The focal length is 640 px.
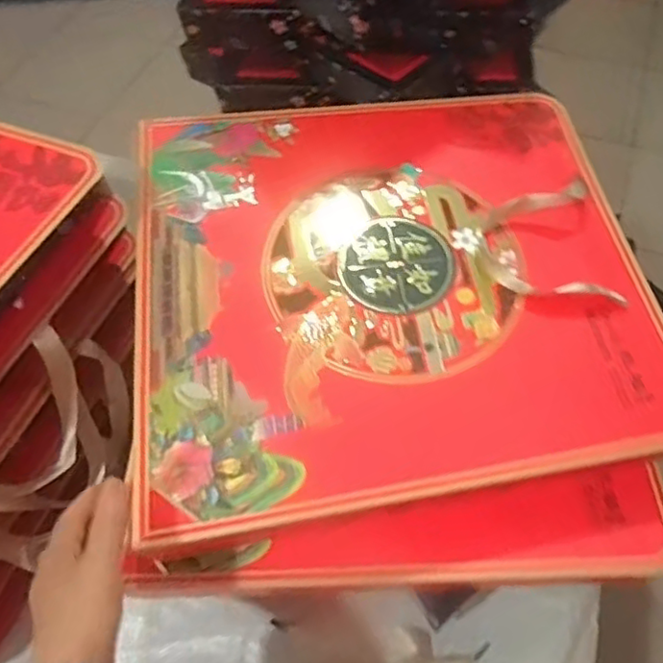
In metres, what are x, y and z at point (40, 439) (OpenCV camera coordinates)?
(-0.263, 0.098, 0.633)

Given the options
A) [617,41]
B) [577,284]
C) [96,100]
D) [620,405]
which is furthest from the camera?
[96,100]

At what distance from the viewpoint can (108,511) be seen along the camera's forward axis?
18.16 inches

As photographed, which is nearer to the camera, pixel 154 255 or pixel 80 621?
pixel 80 621

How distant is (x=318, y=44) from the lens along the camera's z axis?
0.771 meters

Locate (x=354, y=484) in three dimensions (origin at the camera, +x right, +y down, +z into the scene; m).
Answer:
(0.020, 0.119, 0.501)

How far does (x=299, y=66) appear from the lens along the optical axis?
848 millimetres

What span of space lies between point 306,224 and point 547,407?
11.11 inches

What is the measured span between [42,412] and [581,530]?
50.0cm

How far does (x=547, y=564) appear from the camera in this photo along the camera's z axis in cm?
50.4

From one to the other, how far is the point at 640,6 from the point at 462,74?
145.1 centimetres

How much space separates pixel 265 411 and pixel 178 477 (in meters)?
0.081

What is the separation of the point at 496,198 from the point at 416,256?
11.3cm

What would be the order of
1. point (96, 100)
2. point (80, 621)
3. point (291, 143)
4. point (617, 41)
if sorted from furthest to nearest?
point (96, 100) > point (617, 41) > point (291, 143) > point (80, 621)

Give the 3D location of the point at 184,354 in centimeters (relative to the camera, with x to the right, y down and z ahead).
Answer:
(-11.9, 1.8, 55.6)

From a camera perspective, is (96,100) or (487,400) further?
(96,100)

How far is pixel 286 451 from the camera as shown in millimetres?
512

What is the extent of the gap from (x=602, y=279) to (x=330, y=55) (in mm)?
431

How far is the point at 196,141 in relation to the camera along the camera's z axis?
67.0 centimetres

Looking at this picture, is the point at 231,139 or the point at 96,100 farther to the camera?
the point at 96,100

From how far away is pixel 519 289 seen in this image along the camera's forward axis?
1.871ft

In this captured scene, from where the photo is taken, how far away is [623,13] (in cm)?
179.8

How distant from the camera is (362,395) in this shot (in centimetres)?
53.0
